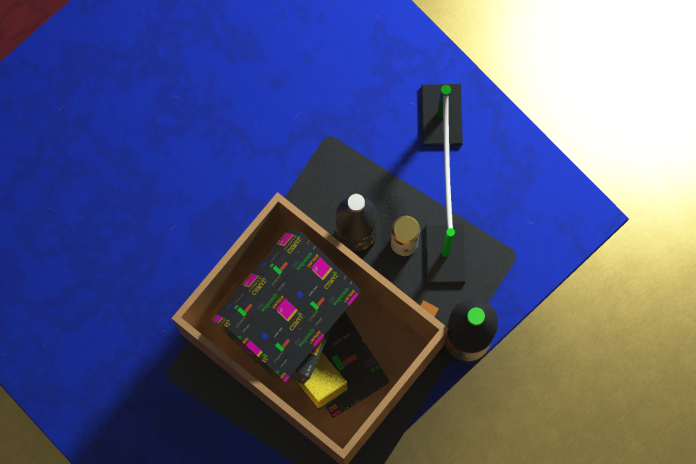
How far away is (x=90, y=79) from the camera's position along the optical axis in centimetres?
361.1

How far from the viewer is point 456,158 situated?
3574 mm

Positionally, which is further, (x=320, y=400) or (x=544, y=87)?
(x=544, y=87)

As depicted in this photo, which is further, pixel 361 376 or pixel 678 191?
pixel 678 191

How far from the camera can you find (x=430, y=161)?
3573mm

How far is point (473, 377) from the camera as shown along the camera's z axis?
429.5 cm

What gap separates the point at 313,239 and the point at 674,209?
127.2 centimetres

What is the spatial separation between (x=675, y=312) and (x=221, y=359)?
144.8 centimetres

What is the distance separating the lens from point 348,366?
3459 mm

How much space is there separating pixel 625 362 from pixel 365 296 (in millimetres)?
1015

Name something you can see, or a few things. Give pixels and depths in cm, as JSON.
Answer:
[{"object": "can", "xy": [404, 235], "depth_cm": 340.7}, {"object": "bottle", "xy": [357, 224], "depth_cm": 332.4}]

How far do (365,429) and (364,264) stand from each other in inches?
11.77

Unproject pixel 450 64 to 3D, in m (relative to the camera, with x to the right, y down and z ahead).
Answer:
(0.203, -0.332, 3.613)

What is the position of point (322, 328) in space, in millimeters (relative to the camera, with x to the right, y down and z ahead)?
(-46, 174, 3289)

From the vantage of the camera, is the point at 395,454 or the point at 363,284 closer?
the point at 363,284

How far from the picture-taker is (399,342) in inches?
137.74

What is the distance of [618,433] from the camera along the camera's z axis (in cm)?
426.6

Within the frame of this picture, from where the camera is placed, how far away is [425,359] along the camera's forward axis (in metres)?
3.296
